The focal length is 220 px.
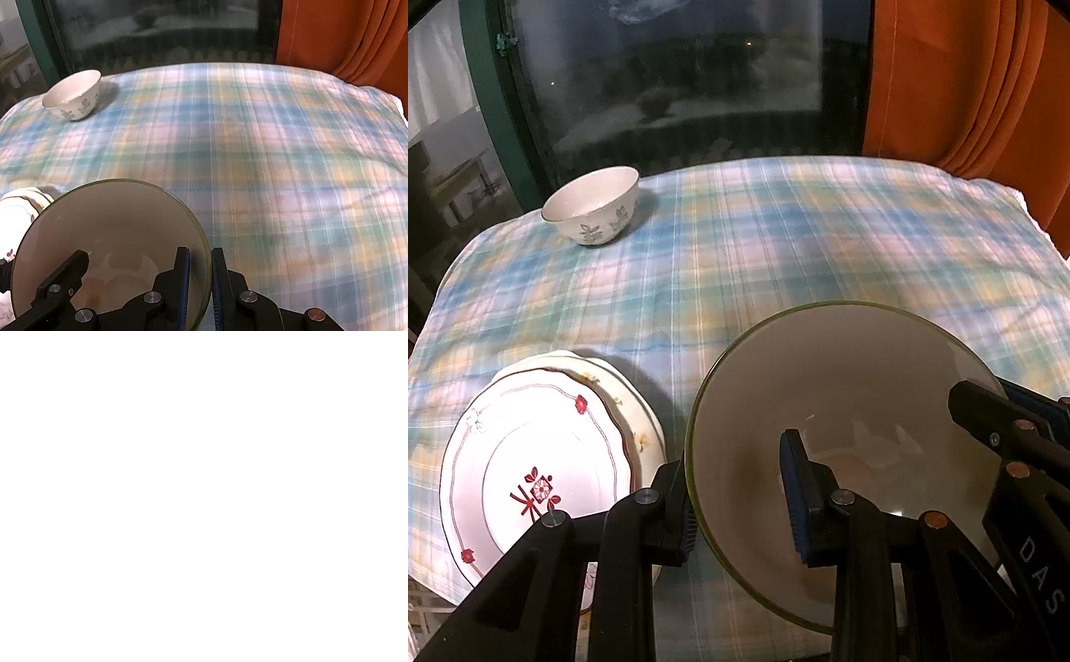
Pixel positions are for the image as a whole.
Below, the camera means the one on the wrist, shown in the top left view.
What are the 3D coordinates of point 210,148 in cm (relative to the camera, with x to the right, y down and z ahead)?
(0.9, -2.4, 32.2)

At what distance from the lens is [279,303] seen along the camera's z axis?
187 millimetres

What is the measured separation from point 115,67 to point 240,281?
2.493 feet

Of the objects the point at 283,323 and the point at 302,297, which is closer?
the point at 283,323

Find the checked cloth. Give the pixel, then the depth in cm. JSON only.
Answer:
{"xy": [307, 169], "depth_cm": 29.9}

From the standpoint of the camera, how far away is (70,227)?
0.425 feet

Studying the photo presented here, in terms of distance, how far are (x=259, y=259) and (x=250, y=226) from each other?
0.133ft

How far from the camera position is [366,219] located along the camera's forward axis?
24.5cm

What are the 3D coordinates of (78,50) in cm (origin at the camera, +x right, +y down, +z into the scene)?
(-40.8, -40.5, 57.9)

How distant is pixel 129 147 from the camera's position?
0.328 m

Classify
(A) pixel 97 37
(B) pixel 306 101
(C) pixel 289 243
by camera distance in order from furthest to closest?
(A) pixel 97 37
(B) pixel 306 101
(C) pixel 289 243

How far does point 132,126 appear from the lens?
0.359 m

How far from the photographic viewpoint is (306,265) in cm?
21.3

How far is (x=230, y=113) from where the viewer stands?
37.6 centimetres

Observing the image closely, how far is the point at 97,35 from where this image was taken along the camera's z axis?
55.2cm

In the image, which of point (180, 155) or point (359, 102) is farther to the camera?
point (359, 102)

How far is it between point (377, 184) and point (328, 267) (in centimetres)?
18.0

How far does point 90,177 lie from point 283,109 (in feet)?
1.148
